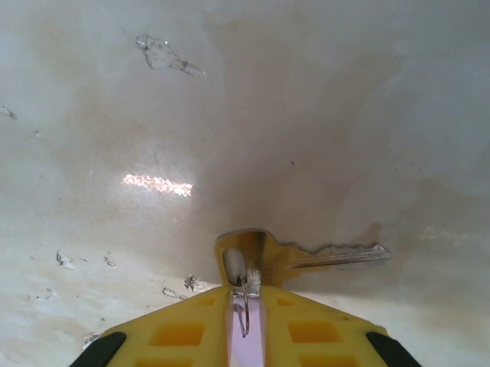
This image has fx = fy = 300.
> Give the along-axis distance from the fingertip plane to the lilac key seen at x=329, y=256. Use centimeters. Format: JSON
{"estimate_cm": 0.5}
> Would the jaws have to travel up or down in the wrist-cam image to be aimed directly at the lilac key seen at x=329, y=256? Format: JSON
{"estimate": "up"}
